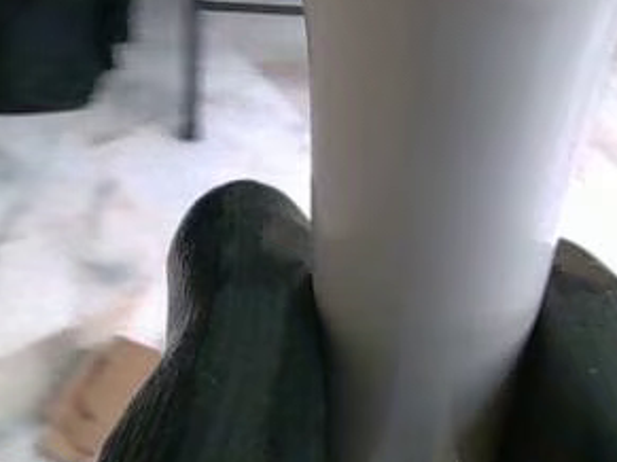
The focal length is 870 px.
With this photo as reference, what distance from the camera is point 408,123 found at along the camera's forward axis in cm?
6.0

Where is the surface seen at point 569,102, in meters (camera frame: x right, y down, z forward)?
(0.019, -0.009, 0.061)

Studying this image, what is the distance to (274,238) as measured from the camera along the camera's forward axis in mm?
84

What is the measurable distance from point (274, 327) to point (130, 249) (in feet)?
3.255

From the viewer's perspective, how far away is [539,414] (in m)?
0.073

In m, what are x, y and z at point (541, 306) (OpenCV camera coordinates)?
(0.021, 0.007, 0.076)

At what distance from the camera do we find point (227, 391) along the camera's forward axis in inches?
2.50

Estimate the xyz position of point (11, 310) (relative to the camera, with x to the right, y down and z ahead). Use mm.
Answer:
(-326, 86, 959)

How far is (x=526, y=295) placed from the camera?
0.071 metres

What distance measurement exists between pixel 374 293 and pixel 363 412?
0.048 ft

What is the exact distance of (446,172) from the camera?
6.2 centimetres

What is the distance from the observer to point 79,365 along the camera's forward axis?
93.2 centimetres

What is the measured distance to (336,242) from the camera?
2.75 inches

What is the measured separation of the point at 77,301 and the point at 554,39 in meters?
0.971

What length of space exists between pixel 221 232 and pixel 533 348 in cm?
3.2

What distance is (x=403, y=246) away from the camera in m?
0.066

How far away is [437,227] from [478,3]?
0.058ft

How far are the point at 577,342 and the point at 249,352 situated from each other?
0.027 meters
